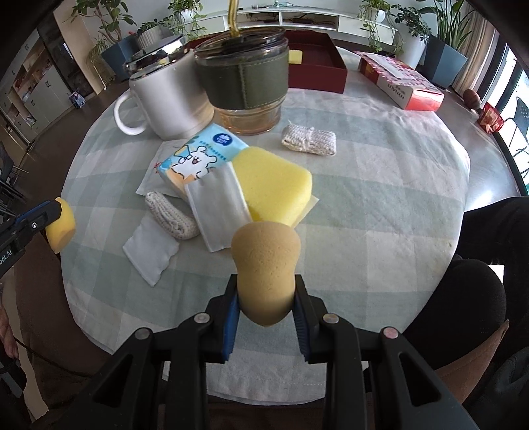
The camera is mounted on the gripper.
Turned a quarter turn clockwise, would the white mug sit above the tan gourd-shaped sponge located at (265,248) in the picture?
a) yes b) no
a
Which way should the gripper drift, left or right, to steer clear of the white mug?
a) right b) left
a
